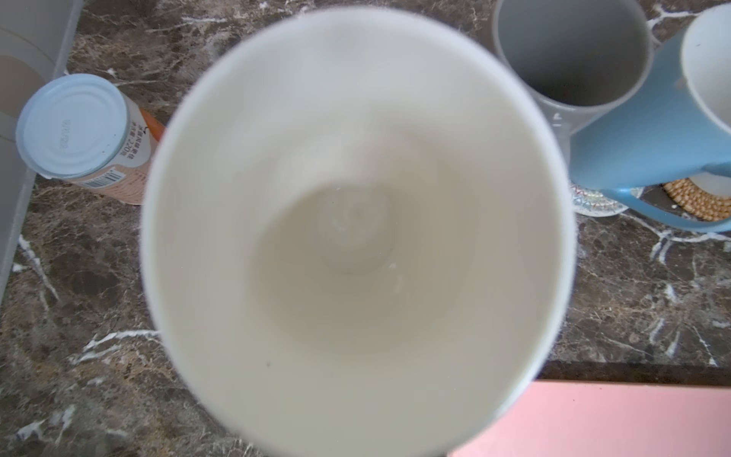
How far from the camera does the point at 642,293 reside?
22.7 centimetres

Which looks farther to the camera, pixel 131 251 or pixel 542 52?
pixel 131 251

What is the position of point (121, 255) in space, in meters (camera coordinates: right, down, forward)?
(-0.214, 0.022, 0.227)

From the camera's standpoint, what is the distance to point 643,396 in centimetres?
20.9

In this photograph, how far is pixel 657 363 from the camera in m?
0.217

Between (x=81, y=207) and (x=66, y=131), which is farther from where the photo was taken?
(x=81, y=207)

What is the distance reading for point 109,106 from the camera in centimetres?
18.3

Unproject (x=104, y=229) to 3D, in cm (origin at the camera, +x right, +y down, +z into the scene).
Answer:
(-23.3, 0.0, 23.1)

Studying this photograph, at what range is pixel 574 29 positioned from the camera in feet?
0.497

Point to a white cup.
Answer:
(356,198)

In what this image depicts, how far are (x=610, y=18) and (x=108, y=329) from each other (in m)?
0.404

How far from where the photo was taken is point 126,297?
221mm

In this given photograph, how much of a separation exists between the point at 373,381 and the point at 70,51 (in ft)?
1.360

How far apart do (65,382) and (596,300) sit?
0.454m

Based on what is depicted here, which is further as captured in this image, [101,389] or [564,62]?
[101,389]

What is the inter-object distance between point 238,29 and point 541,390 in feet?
1.398

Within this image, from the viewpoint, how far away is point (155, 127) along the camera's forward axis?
21.2 centimetres

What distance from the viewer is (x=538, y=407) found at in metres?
0.207
